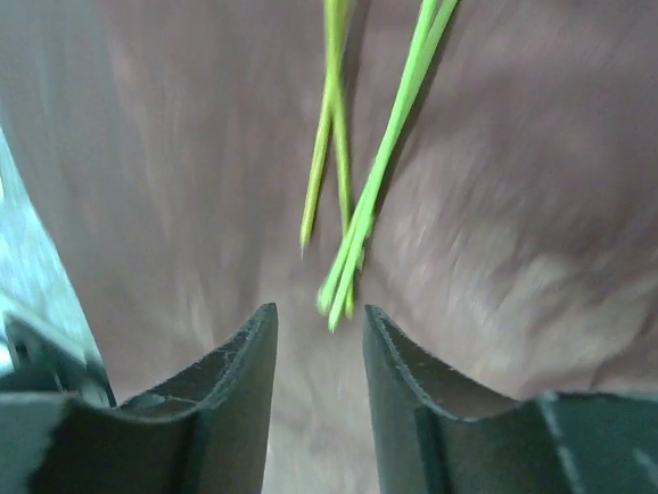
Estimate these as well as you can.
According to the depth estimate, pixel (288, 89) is 8.7 inches from the camera.
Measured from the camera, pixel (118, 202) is 12.9 inches away.
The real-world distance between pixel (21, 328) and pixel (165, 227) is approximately 12.3 inches.
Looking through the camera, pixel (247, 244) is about 10.4 inches away.
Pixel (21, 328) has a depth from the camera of 19.2 inches.
